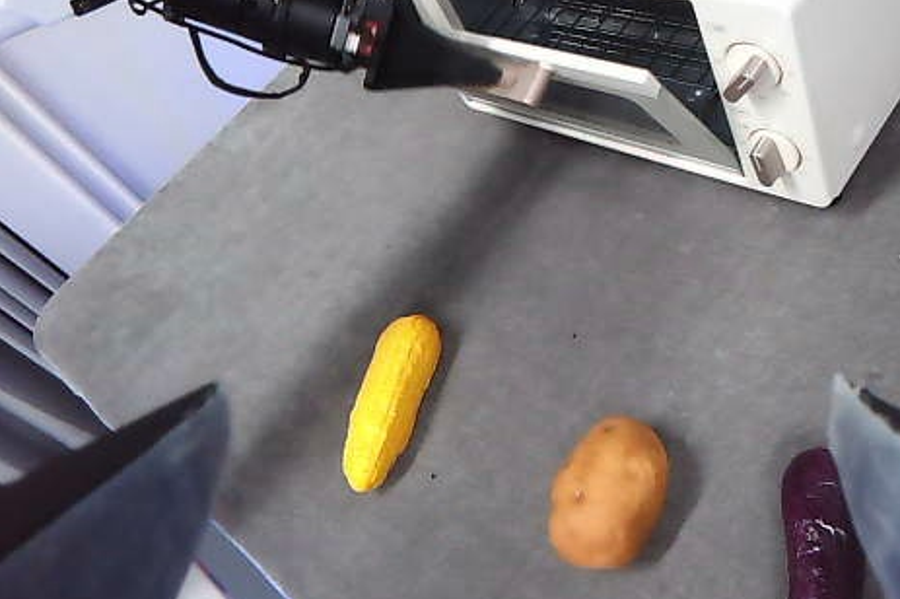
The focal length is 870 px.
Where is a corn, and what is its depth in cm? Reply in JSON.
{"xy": [407, 347], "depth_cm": 64.2}
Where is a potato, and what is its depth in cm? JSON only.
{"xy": [611, 483], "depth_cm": 9.7}
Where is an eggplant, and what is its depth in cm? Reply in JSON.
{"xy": [823, 545], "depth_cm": 45.8}
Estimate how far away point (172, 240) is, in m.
0.890
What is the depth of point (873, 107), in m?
0.599
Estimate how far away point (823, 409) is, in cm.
53.9
